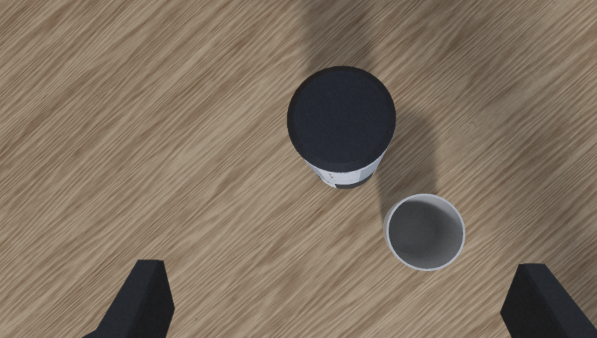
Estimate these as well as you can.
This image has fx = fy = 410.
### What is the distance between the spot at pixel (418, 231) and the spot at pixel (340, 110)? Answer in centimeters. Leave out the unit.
15.4

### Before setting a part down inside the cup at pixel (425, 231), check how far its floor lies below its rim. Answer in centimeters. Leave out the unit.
6.7

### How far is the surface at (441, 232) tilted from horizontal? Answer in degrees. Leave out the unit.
86

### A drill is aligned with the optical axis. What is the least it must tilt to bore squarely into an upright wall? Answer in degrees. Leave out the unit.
80

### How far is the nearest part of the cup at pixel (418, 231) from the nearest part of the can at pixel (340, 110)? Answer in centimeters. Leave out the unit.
2.5

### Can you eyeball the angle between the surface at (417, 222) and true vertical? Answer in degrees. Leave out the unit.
90

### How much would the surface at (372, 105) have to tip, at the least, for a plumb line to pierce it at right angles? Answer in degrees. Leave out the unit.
0

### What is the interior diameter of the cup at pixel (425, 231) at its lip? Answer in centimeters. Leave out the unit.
4.3

